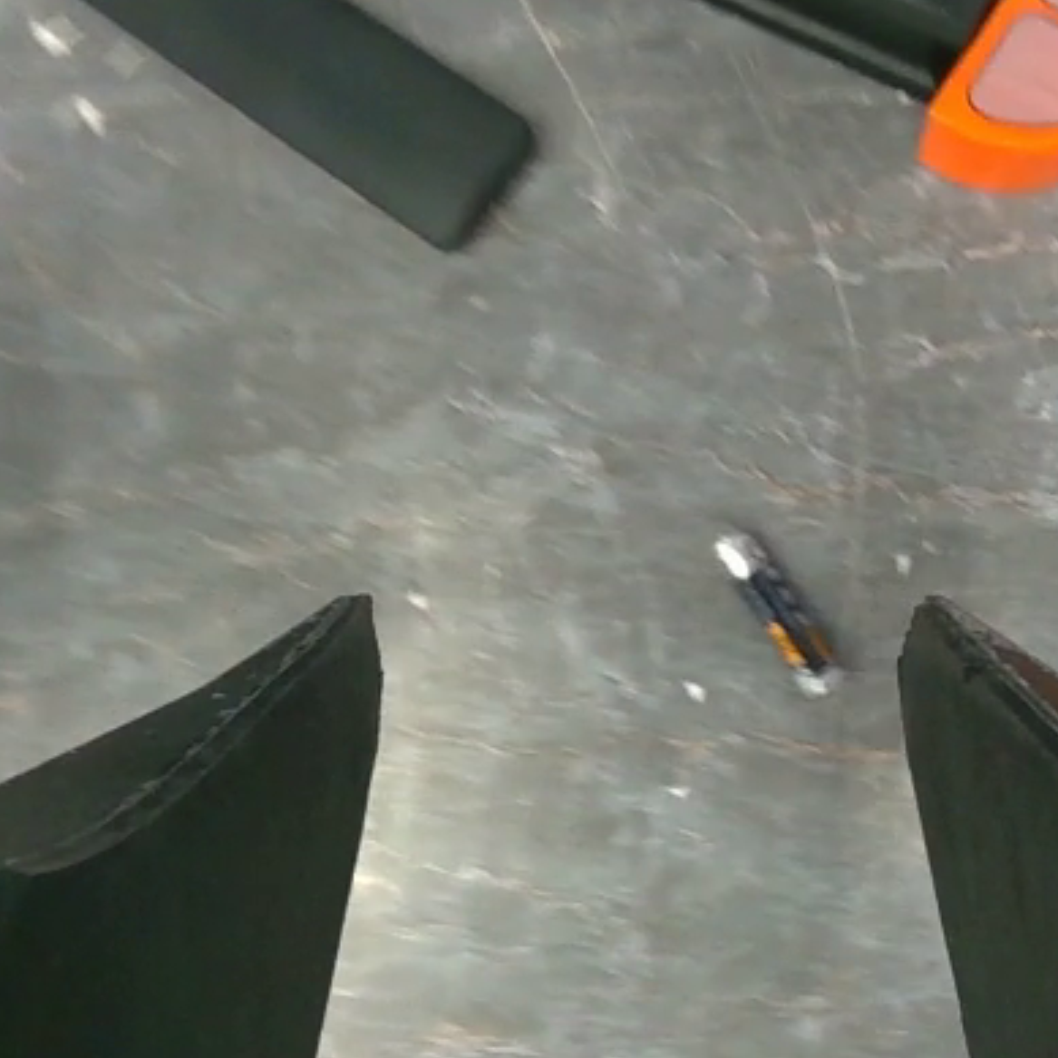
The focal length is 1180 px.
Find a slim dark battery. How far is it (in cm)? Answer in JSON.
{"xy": [798, 637], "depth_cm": 27.0}
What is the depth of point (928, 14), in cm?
24.5
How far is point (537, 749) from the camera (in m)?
0.285
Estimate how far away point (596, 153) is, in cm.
29.3
